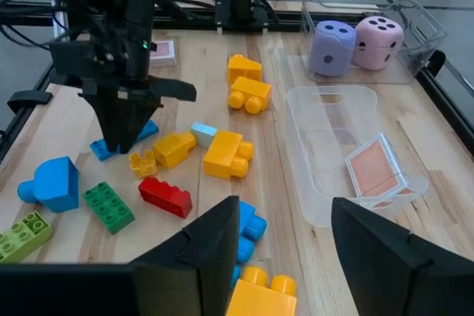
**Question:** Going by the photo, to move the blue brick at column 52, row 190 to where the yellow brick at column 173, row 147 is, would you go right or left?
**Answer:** right

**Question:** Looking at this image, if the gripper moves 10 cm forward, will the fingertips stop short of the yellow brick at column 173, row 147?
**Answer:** Yes

